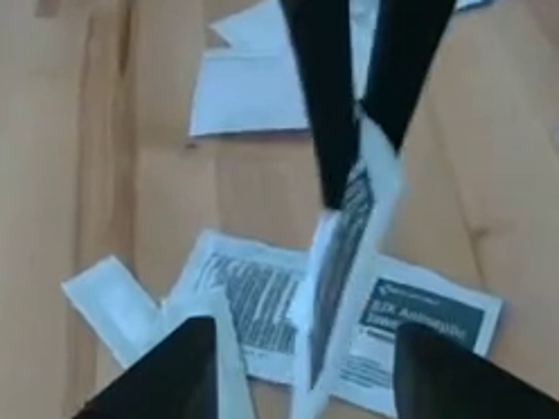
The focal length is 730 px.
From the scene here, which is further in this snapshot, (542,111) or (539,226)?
(542,111)

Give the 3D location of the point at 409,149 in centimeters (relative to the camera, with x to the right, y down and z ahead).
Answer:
(5.1, -2.4, 29.3)

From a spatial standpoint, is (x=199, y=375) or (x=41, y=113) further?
(x=41, y=113)

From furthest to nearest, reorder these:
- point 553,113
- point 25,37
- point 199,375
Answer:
point 25,37 → point 553,113 → point 199,375

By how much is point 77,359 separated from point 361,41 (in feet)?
0.638

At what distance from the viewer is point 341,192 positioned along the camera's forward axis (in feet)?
0.449

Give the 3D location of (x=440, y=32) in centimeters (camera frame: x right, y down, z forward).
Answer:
(2.8, -3.1, 13.0)

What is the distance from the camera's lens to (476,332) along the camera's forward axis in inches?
9.19

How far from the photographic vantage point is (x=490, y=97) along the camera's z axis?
0.312m

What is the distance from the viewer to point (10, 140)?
0.308 metres

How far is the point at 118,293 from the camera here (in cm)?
25.1

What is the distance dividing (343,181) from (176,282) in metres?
0.129

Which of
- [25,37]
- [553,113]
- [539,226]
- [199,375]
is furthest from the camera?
[25,37]

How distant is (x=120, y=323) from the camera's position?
0.243 meters

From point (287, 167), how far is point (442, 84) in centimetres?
8.3

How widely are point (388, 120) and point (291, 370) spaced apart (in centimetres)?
11.7

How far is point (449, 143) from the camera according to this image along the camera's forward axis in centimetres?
29.5

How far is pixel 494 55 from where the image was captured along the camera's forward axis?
331mm

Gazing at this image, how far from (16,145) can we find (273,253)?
126 millimetres

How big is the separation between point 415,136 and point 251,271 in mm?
93

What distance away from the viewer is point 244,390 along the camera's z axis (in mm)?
224

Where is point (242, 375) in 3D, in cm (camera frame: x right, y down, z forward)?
(-1.2, 5.2, 22.8)
